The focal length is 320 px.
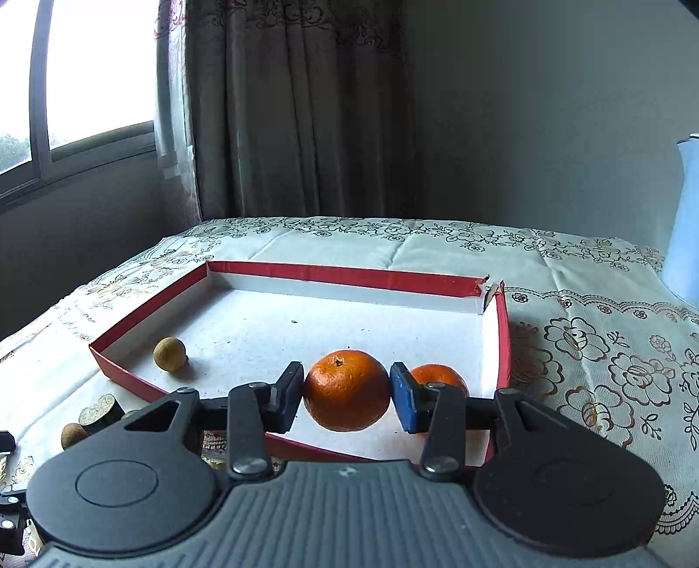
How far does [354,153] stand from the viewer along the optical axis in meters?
1.041

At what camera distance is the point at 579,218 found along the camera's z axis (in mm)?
826

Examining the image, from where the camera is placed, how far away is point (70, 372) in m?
0.238

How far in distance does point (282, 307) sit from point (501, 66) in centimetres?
107.4

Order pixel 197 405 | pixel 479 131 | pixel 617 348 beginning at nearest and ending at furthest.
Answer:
1. pixel 197 405
2. pixel 617 348
3. pixel 479 131

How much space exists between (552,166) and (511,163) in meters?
0.147

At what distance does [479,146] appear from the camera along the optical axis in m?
0.990

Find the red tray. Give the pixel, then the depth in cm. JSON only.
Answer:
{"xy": [354, 275], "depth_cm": 31.5}

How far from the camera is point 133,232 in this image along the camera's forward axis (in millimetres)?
756

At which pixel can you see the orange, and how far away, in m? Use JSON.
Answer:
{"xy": [346, 389], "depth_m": 0.117}

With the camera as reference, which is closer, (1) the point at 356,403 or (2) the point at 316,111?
(1) the point at 356,403

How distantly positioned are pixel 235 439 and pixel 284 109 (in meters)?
0.891

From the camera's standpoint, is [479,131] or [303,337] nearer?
[303,337]

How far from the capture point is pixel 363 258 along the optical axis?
1.392 feet

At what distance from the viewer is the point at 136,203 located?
29.19 inches

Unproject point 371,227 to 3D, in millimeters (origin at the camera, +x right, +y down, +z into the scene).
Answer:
(42, -105, 541)

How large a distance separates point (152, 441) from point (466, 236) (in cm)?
49.8

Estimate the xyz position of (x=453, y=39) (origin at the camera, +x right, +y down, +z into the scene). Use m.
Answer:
(0.387, -0.901, 0.871)

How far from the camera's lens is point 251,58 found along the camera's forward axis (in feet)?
2.112
